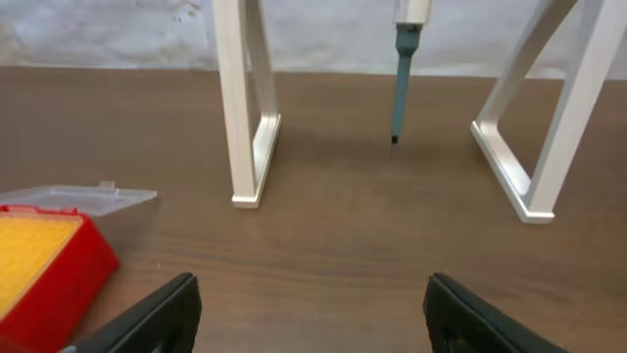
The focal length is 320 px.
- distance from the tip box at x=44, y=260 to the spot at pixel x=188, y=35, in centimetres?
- Somewhere around 45.7 centimetres.
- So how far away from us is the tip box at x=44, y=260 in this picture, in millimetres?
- Close to 218 millimetres.
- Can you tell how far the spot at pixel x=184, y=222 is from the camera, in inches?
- 12.5 inches or so.
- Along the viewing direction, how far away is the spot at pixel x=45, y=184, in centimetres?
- Depth: 36.0 centimetres.
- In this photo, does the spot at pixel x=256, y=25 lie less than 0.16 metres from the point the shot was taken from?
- No
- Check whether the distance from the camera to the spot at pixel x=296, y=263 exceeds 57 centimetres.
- No
